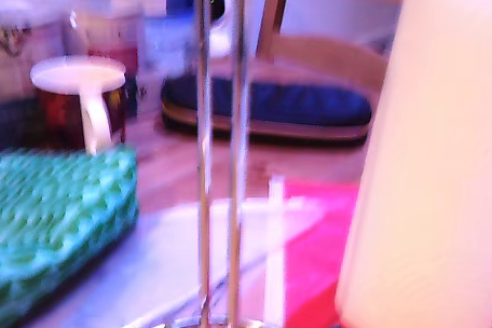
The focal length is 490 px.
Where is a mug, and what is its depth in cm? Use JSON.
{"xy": [80, 90], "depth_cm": 42.4}
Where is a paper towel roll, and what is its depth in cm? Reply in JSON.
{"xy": [480, 118], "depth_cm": 21.0}
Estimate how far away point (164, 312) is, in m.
0.306
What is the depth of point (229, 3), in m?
0.770
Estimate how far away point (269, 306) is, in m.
0.318
